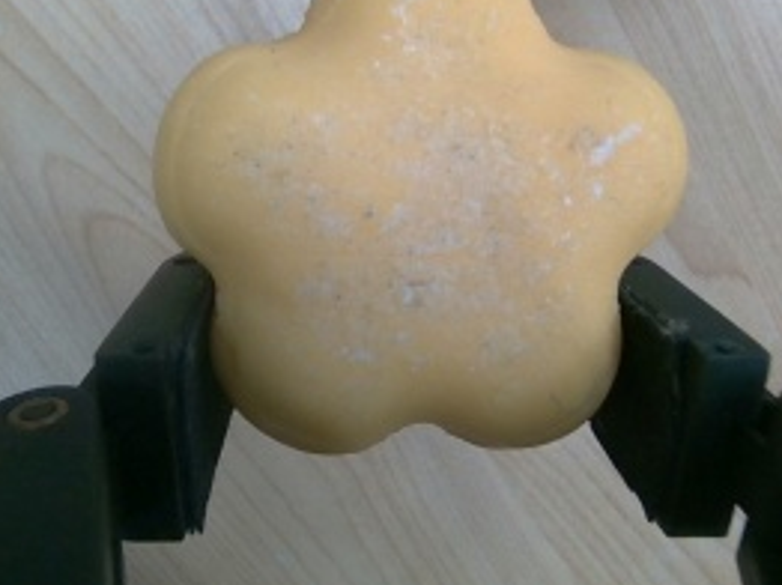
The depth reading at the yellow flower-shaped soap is 0.07 metres.
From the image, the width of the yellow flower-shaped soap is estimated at 0.06 metres.
